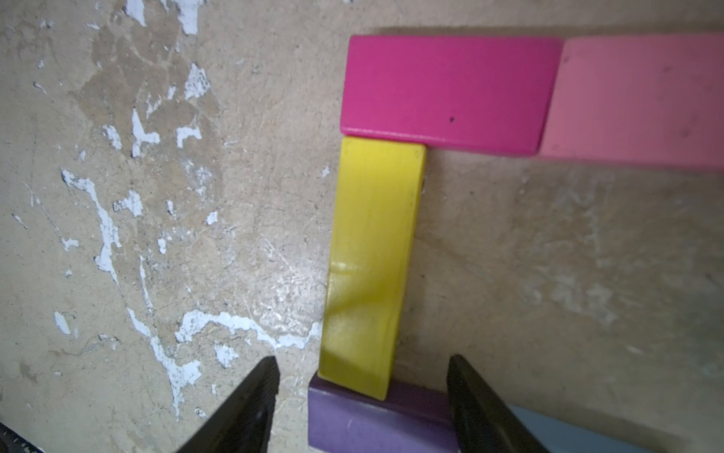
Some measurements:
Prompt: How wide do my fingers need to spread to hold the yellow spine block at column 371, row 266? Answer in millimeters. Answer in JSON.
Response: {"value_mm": 29}

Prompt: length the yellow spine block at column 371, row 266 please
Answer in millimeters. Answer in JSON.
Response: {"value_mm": 89}

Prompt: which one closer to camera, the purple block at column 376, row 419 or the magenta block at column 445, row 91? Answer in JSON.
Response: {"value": "magenta block"}

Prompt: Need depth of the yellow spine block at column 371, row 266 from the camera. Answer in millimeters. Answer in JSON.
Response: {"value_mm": 91}

